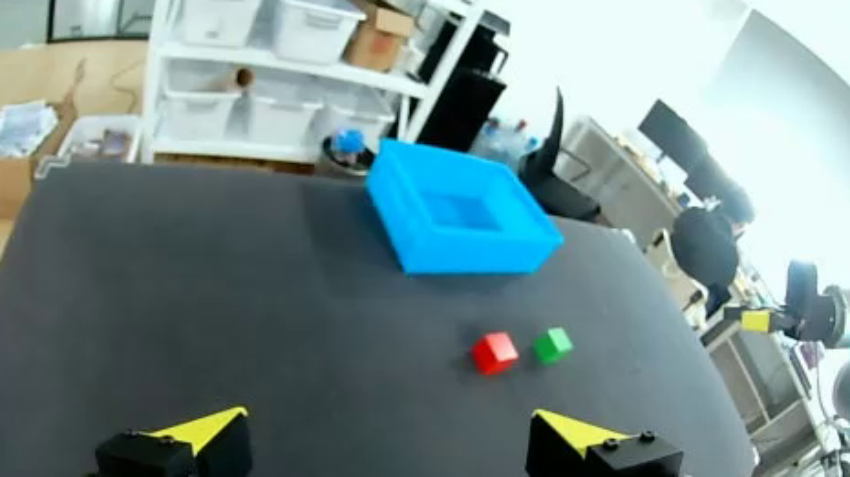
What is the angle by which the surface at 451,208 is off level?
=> ~4°
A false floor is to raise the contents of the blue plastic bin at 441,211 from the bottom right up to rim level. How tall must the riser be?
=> ~6.7 centimetres
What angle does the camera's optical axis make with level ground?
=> ~34°
